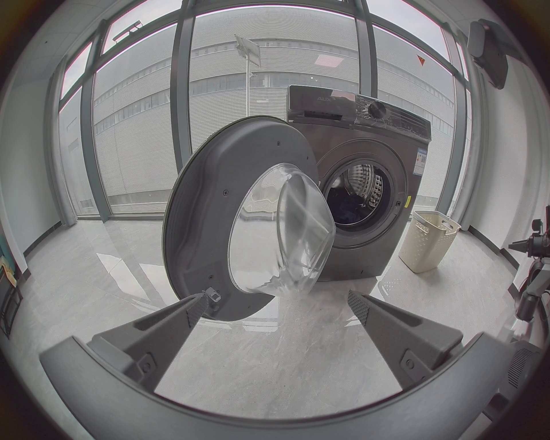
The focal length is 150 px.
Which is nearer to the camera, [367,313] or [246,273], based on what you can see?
[367,313]

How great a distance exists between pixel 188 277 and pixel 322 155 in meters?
0.482

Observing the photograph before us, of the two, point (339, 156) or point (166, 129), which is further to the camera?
point (166, 129)

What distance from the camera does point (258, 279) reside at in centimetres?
26.8

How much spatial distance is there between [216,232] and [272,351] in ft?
1.818

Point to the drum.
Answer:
(367,184)

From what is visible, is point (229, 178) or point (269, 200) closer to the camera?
point (229, 178)

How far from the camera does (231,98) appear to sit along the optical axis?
0.928 m

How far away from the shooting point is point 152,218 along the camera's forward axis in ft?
4.385

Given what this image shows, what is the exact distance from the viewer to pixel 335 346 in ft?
1.478

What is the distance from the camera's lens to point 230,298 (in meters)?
0.242

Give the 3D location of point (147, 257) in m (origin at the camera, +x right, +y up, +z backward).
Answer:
(-0.917, -0.271, -0.860)

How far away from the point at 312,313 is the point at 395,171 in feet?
2.262

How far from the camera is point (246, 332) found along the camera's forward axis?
0.514 m

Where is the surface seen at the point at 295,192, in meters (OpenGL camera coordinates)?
(0.041, 0.050, -0.276)

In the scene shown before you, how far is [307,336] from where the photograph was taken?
0.500 metres

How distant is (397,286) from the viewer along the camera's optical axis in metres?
0.666

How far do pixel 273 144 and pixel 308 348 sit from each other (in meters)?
0.671
